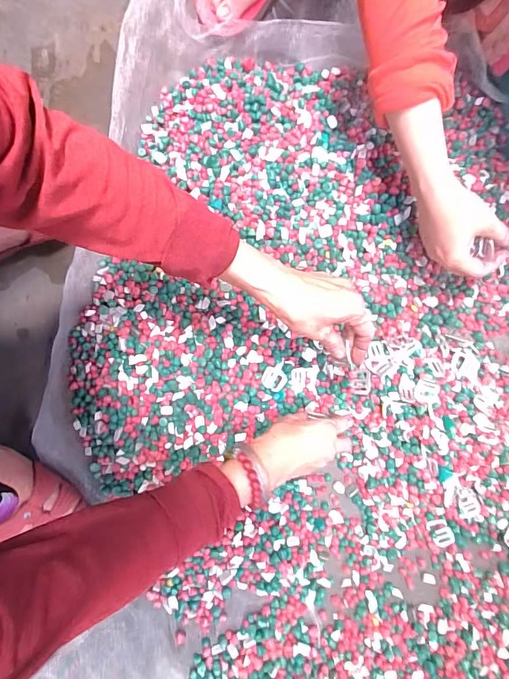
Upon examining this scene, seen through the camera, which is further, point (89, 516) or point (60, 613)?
point (89, 516)

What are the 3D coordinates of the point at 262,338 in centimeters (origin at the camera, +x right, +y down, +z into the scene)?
(1.0, -0.2, 48.2)

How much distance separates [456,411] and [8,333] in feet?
1.878

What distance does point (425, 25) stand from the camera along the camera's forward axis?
1.128ft

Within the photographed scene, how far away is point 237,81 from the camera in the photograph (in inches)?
20.86

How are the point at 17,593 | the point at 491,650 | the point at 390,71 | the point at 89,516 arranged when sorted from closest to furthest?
the point at 17,593 < the point at 89,516 < the point at 390,71 < the point at 491,650

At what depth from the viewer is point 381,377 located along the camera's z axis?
499 mm

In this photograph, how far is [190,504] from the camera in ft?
1.074

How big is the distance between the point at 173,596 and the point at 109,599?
23.9cm

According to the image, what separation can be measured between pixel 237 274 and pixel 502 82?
50.0 centimetres

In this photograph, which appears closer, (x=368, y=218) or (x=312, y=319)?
(x=312, y=319)

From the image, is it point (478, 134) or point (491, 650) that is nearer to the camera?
point (491, 650)

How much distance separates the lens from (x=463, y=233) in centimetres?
40.5

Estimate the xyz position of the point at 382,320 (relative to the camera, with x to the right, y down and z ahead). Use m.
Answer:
(0.171, -0.026, 0.529)

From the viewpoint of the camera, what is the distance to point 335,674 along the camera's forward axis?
458mm

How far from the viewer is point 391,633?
47.9 cm

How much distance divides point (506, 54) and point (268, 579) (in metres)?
0.773

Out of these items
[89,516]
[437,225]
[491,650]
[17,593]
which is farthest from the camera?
[491,650]

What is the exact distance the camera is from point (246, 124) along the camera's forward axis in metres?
0.522

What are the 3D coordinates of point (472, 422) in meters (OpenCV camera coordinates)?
(0.264, 0.101, 0.480)

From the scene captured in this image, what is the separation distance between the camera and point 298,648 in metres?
0.468

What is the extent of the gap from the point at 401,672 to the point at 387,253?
1.650 feet

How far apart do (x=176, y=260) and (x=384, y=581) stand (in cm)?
45.9
